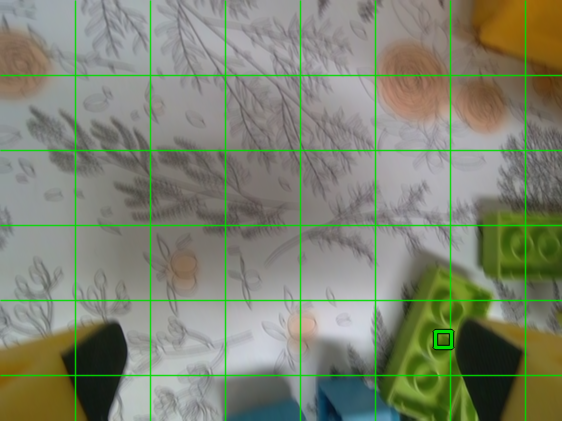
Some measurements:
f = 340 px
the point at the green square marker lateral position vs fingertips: 7.1cm to the right
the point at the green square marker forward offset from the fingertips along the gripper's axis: 4.5cm
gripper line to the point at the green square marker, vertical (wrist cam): 4.9cm down
